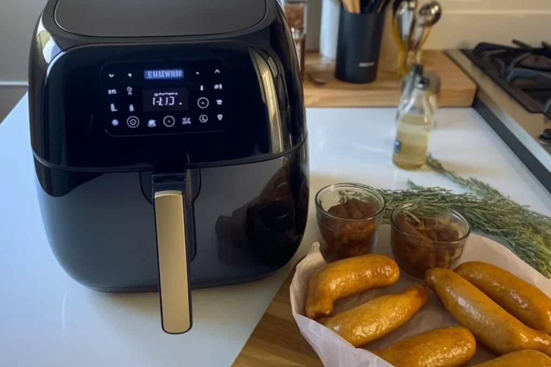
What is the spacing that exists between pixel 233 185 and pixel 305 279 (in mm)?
154

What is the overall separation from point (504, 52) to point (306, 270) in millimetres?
923

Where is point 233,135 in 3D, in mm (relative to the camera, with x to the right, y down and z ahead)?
(-41, -48, 522)

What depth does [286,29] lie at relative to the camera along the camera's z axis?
21.6 inches

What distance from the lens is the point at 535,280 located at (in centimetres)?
63

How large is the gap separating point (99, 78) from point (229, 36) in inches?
5.1

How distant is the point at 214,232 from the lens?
58cm

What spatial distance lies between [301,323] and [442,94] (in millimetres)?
749

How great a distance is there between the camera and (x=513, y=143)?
0.99 m

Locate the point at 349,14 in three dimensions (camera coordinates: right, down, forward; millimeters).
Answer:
(154, -351, 1095)

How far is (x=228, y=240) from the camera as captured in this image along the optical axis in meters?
0.59

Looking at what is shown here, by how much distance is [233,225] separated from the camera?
0.58 metres

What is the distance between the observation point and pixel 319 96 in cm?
112

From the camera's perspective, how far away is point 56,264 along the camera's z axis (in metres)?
0.67

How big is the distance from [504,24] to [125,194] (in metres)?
1.16

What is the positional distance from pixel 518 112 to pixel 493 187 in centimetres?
22

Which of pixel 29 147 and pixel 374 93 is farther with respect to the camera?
pixel 374 93

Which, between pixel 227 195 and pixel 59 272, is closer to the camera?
pixel 227 195

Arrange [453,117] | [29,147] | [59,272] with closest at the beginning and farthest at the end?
[59,272]
[29,147]
[453,117]

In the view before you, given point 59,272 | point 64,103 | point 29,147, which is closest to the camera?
point 64,103

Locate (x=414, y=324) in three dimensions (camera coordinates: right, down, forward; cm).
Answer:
(16, 16, 60)

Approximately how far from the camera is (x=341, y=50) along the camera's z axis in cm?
115
